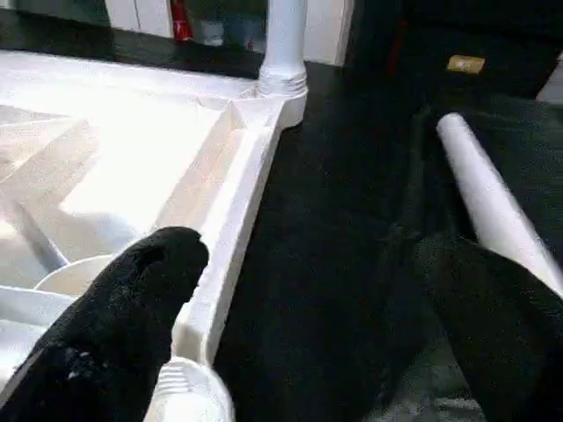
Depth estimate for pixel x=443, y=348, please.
8.4 inches

